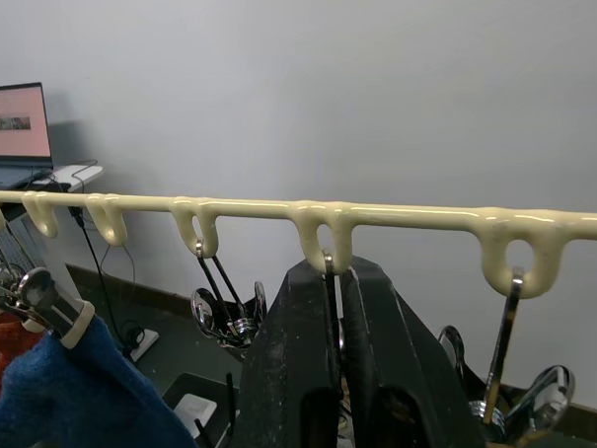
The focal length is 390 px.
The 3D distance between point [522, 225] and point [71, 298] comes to 6.7 inches.
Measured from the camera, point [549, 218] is 3.1 inches away.
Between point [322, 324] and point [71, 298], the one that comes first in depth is point [322, 324].
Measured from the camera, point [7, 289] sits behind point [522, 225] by 2.9 inches.
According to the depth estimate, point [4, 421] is 6.5 inches from the camera.
